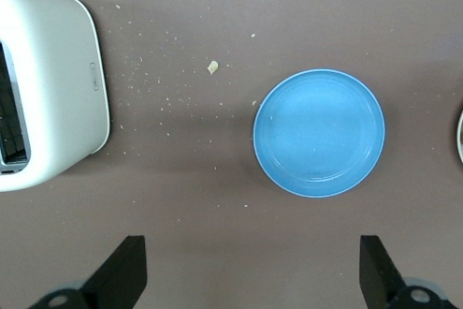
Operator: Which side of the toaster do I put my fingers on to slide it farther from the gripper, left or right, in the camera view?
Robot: right
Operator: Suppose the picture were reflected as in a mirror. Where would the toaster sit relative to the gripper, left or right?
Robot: right
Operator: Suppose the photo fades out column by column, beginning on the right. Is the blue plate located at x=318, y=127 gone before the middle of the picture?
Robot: yes
